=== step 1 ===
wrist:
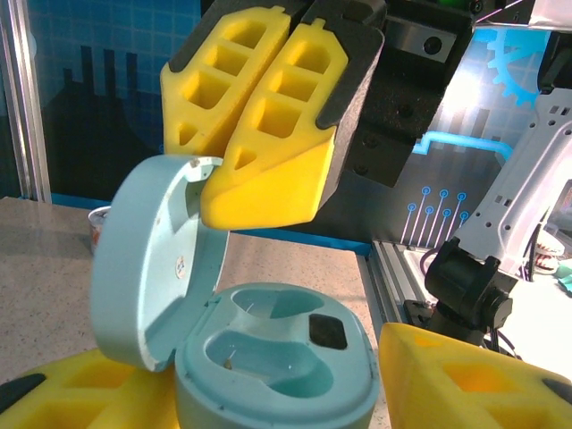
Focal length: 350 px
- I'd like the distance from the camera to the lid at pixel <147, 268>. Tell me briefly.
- Around 59 mm.
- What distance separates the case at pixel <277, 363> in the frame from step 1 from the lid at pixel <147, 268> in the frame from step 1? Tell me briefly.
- Estimated: 34 mm.
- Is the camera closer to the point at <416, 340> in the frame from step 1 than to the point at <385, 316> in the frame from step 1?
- Yes
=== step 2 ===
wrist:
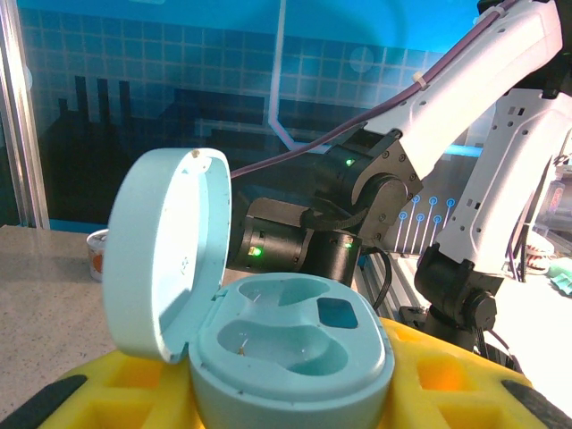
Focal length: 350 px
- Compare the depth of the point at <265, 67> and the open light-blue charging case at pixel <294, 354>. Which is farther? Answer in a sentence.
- The point at <265, 67> is further.
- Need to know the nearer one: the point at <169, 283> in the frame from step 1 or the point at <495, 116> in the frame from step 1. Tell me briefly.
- Closer: the point at <169, 283> in the frame from step 1
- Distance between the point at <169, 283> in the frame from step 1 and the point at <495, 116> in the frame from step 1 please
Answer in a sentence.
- It's about 730 mm.
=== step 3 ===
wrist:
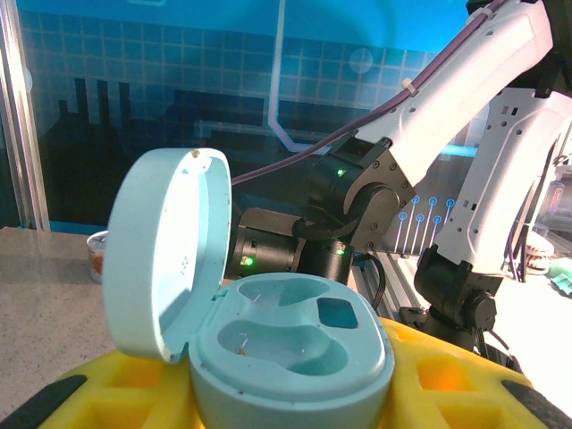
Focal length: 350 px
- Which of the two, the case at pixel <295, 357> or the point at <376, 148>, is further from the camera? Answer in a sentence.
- My answer is the point at <376, 148>.
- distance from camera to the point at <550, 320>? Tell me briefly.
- Around 573 mm.
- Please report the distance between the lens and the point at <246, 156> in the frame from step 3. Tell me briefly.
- Depth: 702 mm.
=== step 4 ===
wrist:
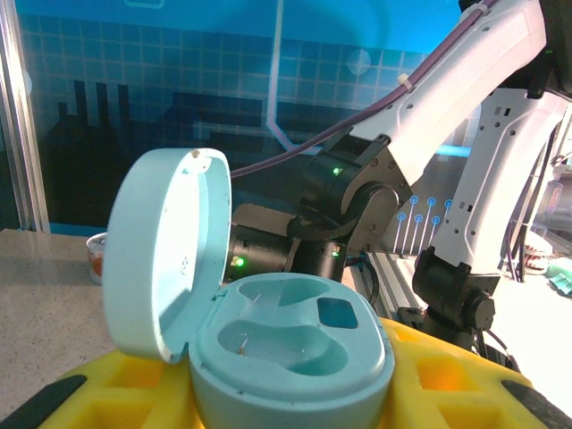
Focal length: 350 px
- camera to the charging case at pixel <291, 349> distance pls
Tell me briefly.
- 73 mm or so.
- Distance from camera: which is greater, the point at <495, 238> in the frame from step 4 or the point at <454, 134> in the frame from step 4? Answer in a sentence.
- The farther one is the point at <454, 134> in the frame from step 4.
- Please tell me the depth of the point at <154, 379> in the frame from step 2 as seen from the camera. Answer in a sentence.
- It's roughly 74 mm from the lens.
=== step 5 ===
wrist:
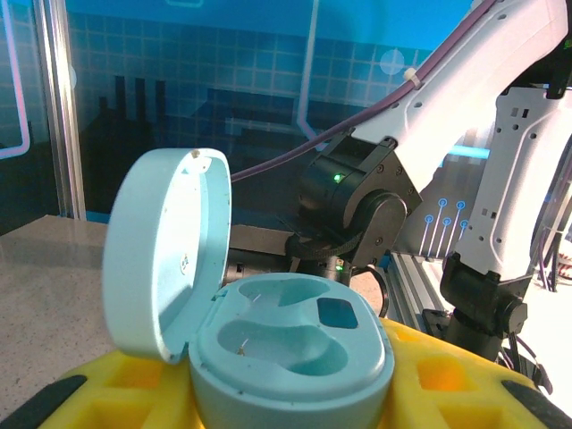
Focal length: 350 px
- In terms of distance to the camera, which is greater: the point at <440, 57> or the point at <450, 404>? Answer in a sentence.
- That's the point at <440, 57>.
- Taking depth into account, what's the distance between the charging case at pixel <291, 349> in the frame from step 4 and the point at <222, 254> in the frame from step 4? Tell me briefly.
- Roughly 54 mm in a straight line.
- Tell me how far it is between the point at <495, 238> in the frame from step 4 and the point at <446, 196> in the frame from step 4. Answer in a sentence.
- It's about 352 mm.
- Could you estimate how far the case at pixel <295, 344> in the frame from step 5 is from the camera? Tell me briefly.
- 71 mm, roughly.
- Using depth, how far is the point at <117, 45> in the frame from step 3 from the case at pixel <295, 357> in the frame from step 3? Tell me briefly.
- approx 734 mm
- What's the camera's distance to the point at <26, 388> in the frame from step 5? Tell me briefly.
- 353 mm or so.
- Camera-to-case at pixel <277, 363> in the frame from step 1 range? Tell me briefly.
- Roughly 73 mm from the viewpoint.
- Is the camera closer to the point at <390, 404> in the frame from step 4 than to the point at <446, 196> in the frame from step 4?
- Yes
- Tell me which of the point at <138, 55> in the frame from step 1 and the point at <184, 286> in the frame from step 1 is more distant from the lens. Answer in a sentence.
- The point at <138, 55> in the frame from step 1 is the more distant one.
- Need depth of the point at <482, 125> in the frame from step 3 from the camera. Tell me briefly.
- 665 mm.
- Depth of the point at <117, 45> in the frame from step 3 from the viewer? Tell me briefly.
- Maybe 641 mm.
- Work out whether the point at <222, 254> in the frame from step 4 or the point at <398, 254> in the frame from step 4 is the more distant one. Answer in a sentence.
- That's the point at <398, 254> in the frame from step 4.
